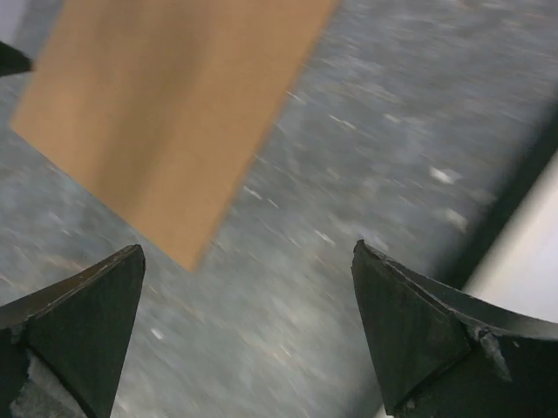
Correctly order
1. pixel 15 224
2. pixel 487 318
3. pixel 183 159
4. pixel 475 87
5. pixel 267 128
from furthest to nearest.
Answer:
pixel 15 224 → pixel 183 159 → pixel 267 128 → pixel 475 87 → pixel 487 318

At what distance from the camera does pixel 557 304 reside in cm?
19.1

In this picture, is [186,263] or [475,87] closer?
[475,87]

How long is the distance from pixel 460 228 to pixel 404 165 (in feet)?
0.153

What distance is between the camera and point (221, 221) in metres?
0.271

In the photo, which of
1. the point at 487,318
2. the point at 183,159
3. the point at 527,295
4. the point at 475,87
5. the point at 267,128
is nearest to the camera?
the point at 487,318

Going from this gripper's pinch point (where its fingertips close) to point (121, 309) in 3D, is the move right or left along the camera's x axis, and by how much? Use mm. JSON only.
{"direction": "left", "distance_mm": 37}

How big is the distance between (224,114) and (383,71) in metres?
0.115

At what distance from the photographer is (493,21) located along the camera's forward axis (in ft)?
0.723

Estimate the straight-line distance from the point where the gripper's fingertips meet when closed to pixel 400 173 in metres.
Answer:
0.121

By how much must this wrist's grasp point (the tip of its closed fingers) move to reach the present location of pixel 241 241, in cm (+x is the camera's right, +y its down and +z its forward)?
(-1.4, 0.6, 11.4)

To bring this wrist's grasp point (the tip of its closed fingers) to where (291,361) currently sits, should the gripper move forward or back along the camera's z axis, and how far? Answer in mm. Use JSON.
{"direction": "forward", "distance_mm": 88}

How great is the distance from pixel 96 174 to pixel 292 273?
208 mm

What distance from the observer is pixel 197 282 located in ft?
0.892

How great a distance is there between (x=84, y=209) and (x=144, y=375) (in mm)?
157

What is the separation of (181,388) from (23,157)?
0.298 meters

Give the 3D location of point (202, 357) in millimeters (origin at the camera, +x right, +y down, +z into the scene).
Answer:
(-54, 105, 262)

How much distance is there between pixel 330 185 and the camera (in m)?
0.243

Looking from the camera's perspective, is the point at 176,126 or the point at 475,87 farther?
the point at 176,126

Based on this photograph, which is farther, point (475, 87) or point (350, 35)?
point (350, 35)

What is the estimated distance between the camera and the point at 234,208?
26.9 centimetres

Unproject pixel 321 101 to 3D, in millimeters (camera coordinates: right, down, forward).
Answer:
(28, -72, 254)

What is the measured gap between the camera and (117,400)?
286 mm

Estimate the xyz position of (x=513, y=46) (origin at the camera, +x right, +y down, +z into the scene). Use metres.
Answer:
(0.127, -0.089, 0.215)

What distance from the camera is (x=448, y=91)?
0.224 meters

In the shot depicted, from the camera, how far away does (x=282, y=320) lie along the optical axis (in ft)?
0.798

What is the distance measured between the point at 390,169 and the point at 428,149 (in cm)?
2.4
